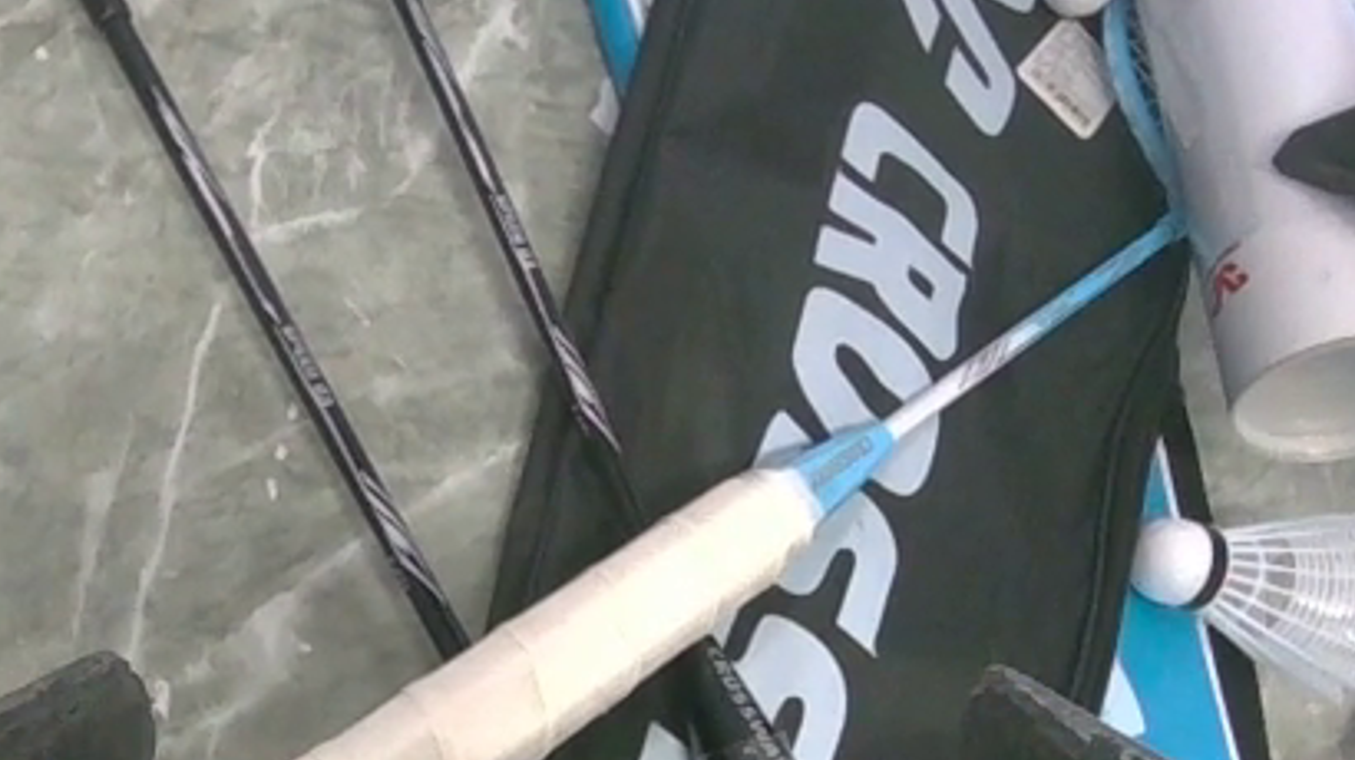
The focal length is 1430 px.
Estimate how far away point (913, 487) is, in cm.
37.6
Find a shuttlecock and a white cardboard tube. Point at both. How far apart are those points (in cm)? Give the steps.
Shuttlecock: at (1293, 586), depth ≈ 42.8 cm
White cardboard tube: at (1323, 282), depth ≈ 40.3 cm
Gap across the image ≈ 8.8 cm
Depth gap = 42.8 - 40.3 = 2.5 cm
Straight-line distance = √(gap across the image² + depth gap²) = √(8.8² + 2.5²) = 9.1 cm
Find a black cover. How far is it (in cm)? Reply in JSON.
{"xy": [847, 24], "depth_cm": 44.2}
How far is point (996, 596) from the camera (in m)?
0.379
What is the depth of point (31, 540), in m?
0.272
